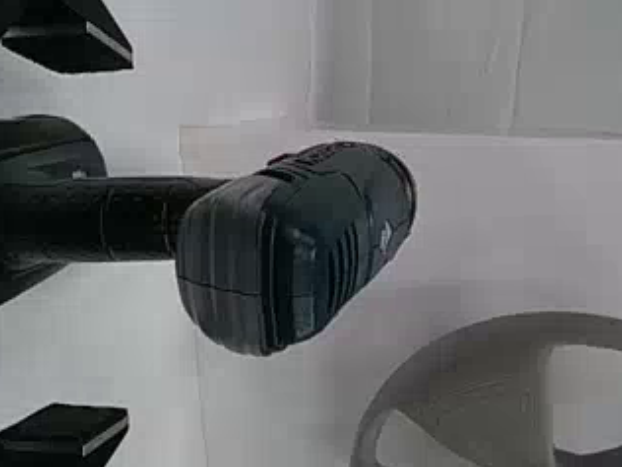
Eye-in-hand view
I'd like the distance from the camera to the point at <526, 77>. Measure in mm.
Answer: approx. 795 millimeters
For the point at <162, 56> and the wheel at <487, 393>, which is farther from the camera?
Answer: the point at <162, 56>
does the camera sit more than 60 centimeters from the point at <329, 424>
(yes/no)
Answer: no
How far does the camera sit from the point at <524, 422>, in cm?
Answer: approx. 23.6 centimeters
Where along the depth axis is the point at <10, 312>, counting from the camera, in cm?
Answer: approx. 21.2 centimeters
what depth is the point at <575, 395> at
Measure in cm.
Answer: approx. 33.4 centimeters
